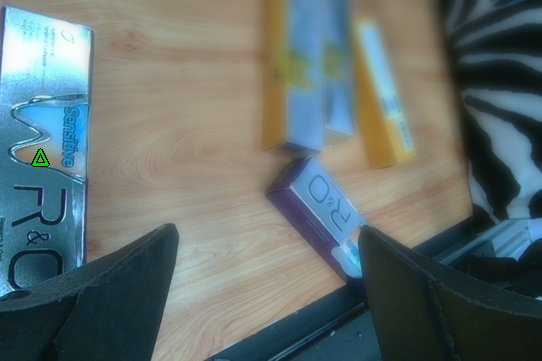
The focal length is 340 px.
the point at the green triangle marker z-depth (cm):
20.1
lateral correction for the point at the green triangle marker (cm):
left by 13.7
